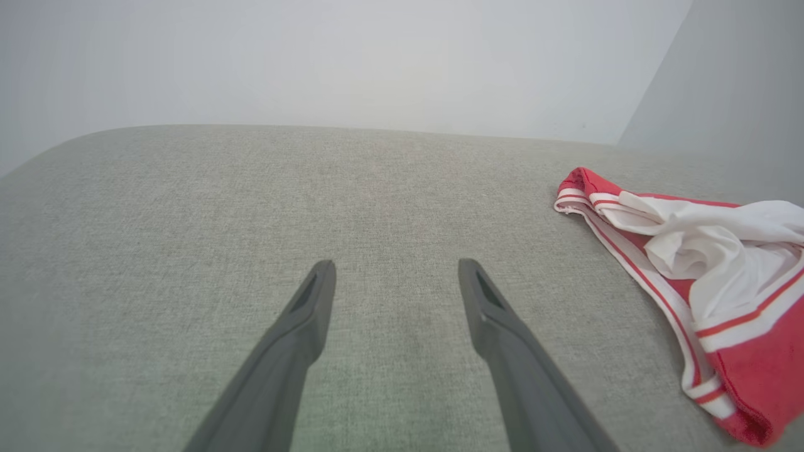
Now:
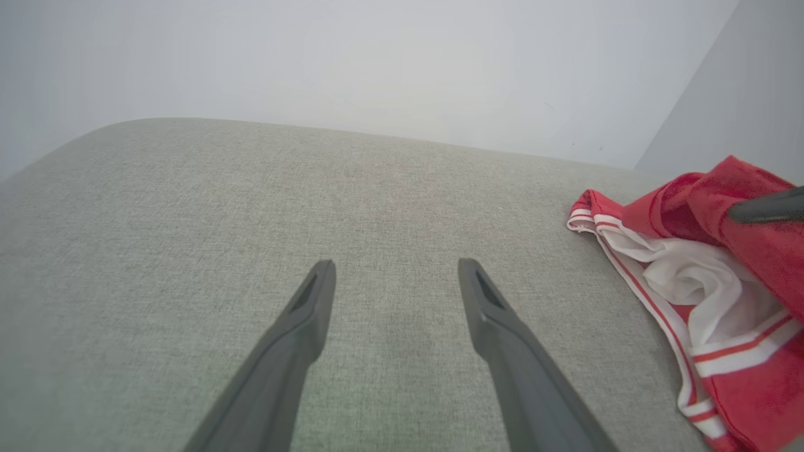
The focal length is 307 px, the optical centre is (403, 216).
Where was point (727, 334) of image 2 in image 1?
[730, 306]
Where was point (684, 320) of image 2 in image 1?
[683, 295]
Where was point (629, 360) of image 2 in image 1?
[627, 344]
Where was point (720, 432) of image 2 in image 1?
[729, 410]
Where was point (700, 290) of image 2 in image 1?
[699, 263]
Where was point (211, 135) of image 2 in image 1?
[175, 142]
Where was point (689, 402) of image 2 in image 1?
[694, 382]
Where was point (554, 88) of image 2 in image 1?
[532, 69]
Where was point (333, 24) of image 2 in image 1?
[299, 16]
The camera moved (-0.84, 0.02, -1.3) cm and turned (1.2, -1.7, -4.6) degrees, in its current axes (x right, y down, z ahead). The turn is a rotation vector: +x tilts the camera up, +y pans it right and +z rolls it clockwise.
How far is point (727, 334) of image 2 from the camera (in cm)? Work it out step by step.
Match in image 1: (730, 306)
Lens distortion: too large to triangulate
Depth ≈ 16.0 cm
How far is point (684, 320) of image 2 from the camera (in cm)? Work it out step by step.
Match in image 1: (683, 295)
Lens distortion: too large to triangulate
Depth ≈ 18.9 cm
